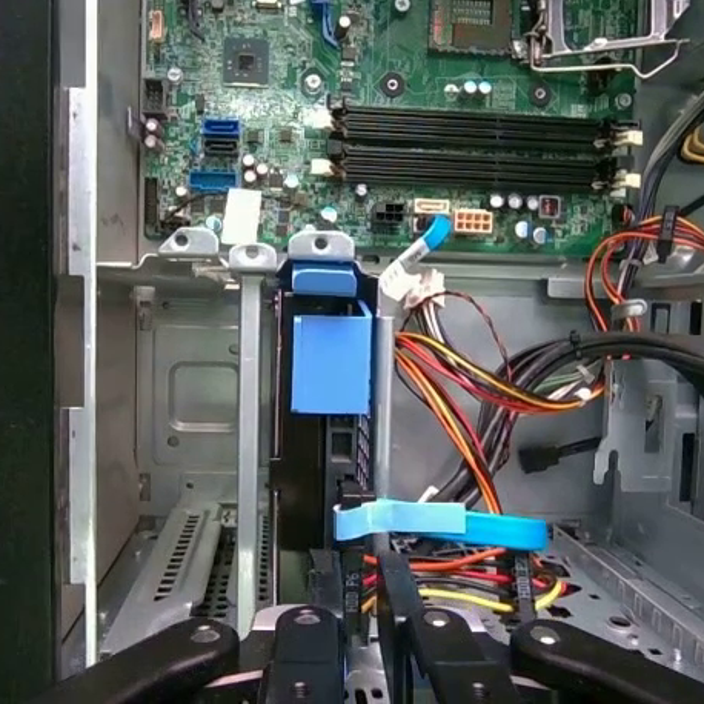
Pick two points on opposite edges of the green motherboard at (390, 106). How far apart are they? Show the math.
Real size: about 24.1 cm
Edges: (144, 99), (631, 114)
Size in the image = sqrt((631 - 144)^2 + (114 - 99)^2) = 487 px
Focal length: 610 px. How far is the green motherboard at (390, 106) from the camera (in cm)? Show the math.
Distance from the camera = focal length * real size / size in the image = 610 * 24.1 / 487 = 30.2 cm
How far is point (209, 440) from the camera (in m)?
0.314
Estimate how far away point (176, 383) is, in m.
0.311
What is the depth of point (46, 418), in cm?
14.1
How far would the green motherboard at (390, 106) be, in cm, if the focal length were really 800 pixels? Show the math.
Distance from the camera = focal length * real size / size in the image = 800 * 24.1 / 487 = 39.6 cm
